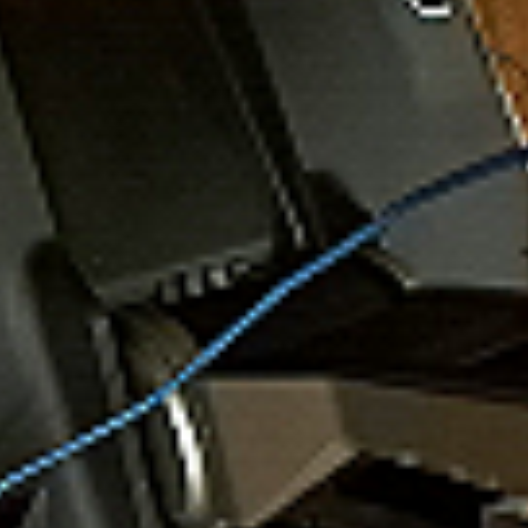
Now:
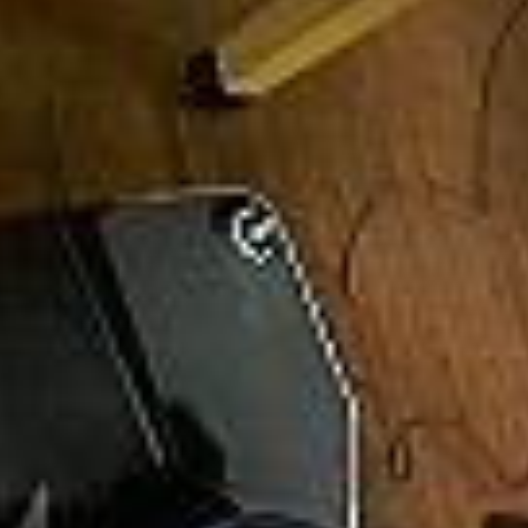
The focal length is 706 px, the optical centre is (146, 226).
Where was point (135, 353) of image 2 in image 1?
[275, 118]
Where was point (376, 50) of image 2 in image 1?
out of view
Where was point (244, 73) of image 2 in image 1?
out of view
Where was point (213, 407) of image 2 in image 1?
[368, 184]
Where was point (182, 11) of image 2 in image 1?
out of view
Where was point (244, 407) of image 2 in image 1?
[407, 188]
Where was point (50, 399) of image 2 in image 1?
[173, 165]
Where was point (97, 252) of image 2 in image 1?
[228, 0]
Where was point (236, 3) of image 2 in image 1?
out of view
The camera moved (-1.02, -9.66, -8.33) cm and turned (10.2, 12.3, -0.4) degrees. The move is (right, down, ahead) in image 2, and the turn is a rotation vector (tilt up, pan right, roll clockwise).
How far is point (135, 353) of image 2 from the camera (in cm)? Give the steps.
Match in image 1: (275, 118)
Lens distortion: small
Without the rotation = (275, 118) rotated by (-10.2, -12.3, 0.4) degrees = (121, 246)
Parallax in y = 246 - 353 = -107 px
Pixels from centre = 246 - 226 = 20 px
Depth = (focal length · move down - pixels from centre · move ahead) / parallax = (706 · (-9.66) - 20 · (-8.33)) / (-107) = (-6819.96 - (-166.6)) / (-107) = -6653.36 / (-107) = 62.2 cm
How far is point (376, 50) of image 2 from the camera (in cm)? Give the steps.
Match in image 1: out of view, so can't triangulate
Depth ≈ 152.7 cm
